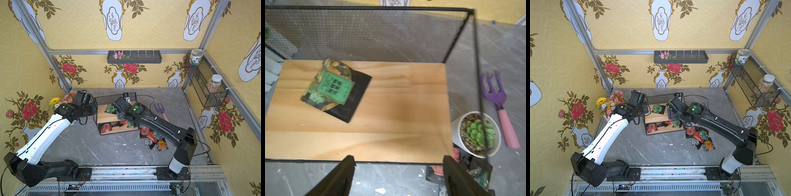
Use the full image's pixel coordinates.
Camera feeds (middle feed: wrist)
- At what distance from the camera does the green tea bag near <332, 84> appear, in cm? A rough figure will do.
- Roughly 18 centimeters from the viewpoint.
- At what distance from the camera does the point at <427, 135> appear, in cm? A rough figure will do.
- Roughly 16 centimeters from the viewpoint.
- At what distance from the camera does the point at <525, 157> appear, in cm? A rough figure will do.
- Roughly 30 centimeters from the viewpoint.
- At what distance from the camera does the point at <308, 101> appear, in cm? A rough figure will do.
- Roughly 17 centimeters from the viewpoint.
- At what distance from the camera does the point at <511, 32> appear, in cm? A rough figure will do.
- Roughly 43 centimeters from the viewpoint.
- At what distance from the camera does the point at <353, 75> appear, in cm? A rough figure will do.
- Roughly 18 centimeters from the viewpoint.
